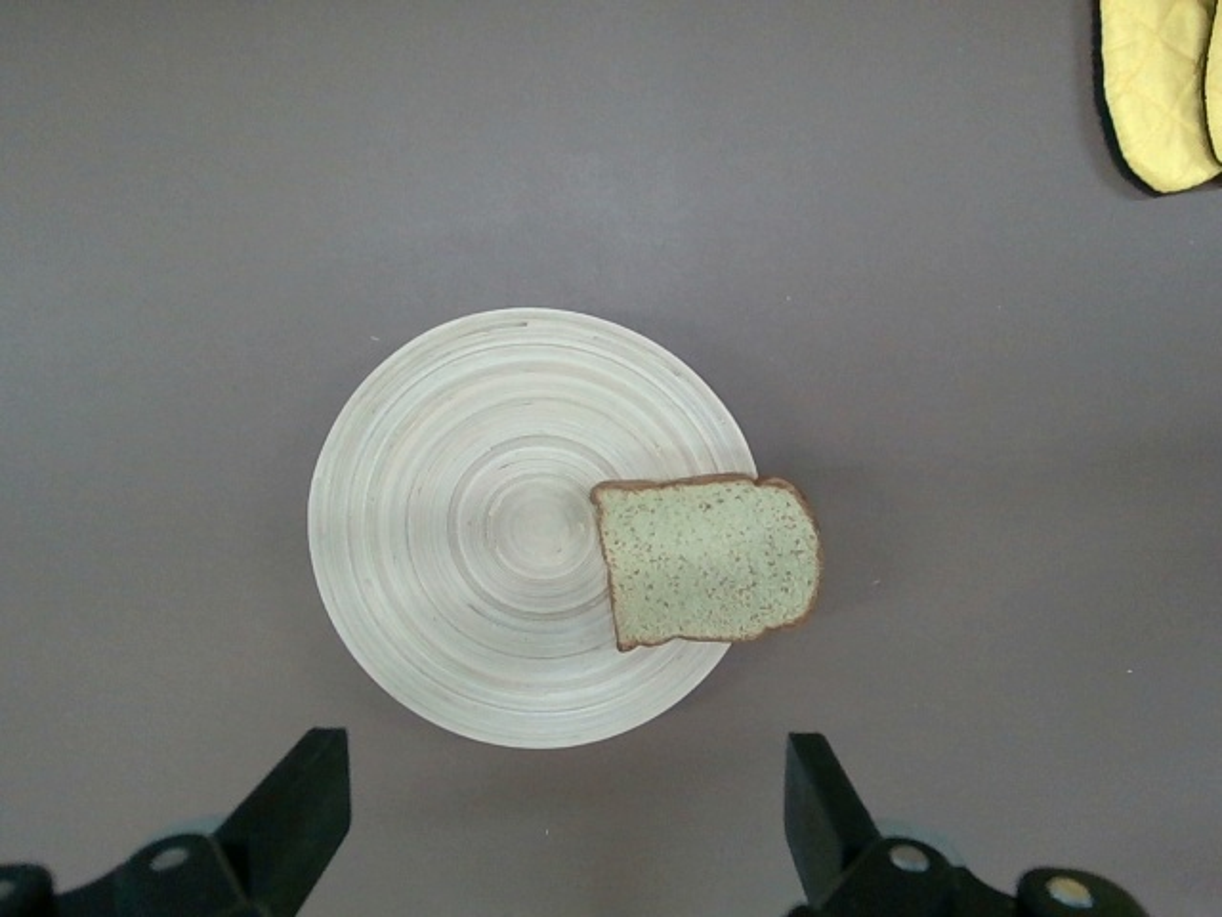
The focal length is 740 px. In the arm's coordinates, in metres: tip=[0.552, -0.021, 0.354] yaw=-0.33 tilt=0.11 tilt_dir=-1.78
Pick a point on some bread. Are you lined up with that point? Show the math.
Bread: at (715, 558)
Going straight down, the gripper lands at: (595, 460)
Offset right in the image ≈ 0.076 m
Offset up in the image ≈ -0.059 m
Image right, in the arm's axes = (cos(yaw), sin(yaw)) = (cos(-0.33), sin(-0.33)) = (0.946, -0.324)
Image up, in the arm's axes = (-sin(yaw), cos(yaw)) = (0.324, 0.946)
Move = offset right × image right + offset up × image up = 0.076 × (0.946, -0.324) + (-0.059) × (0.324, 0.946) = (0.053, -0.080) m
Target = tip + move = (0.552, -0.021) + (0.053, -0.080) = (0.605, -0.101) m
Distance to move = √(0.053² + (-0.080)²) = 0.096 m
Lined up (within 0.02 m)? 0.096 ≥ 0.02, so no
